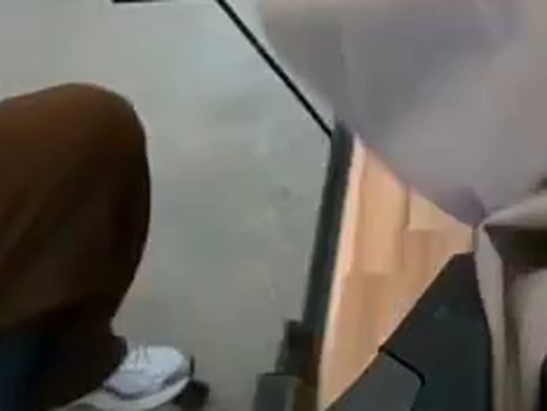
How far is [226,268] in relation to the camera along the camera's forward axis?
4.777ft

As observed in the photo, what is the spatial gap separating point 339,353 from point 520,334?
47.7 cm

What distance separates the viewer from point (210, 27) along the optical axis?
182.6 centimetres

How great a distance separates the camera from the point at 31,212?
0.877 metres

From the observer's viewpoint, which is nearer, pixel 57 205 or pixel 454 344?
pixel 454 344

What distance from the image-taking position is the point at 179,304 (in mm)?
1450

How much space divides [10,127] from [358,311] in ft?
1.690

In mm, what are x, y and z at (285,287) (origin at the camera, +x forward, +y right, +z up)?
(1394, 28, -146)

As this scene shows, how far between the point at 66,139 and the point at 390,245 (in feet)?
1.479

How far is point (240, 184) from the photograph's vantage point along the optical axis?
1.553 meters

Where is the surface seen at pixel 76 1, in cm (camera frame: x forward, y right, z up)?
(202.6, -48.8, 52.2)

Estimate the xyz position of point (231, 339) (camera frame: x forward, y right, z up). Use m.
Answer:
(1.376, -0.065, -0.231)

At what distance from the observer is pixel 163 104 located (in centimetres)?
173.5

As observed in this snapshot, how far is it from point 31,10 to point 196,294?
3.317ft

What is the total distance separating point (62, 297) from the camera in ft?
2.975

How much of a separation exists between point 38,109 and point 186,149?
733 mm

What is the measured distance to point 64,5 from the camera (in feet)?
6.654

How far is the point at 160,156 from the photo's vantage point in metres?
1.658
